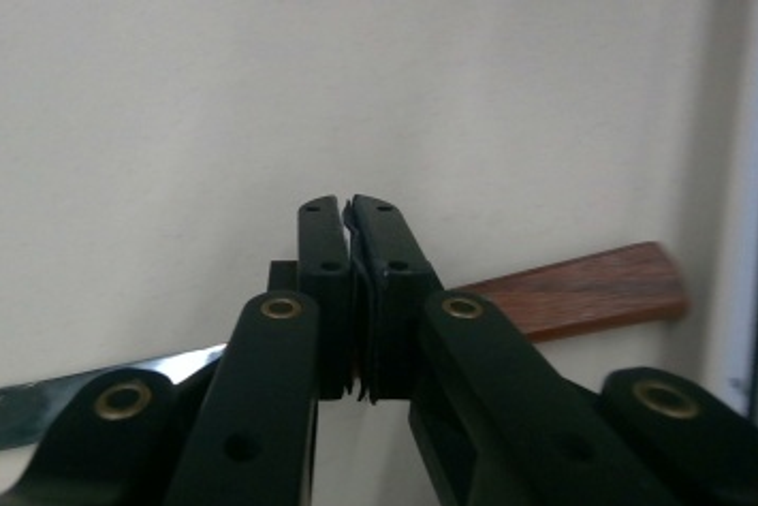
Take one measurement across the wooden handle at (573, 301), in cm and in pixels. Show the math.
True span ≈ 1.7 cm
Edge pixels: (567, 262), (579, 334)
Span in the image = √((579 - 567)² + (334 - 262)²) = 73 px
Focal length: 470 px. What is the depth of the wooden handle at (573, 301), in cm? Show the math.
Depth = focal length × true span / span in the image = 470 × 1.7 / 73 = 10.9 cm
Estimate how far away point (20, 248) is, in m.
0.13
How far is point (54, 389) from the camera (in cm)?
11.8
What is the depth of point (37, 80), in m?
0.15
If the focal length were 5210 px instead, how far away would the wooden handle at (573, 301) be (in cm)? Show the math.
Depth = focal length × true span / span in the image = 5210 × 1.7 / 73 = 121.3 cm
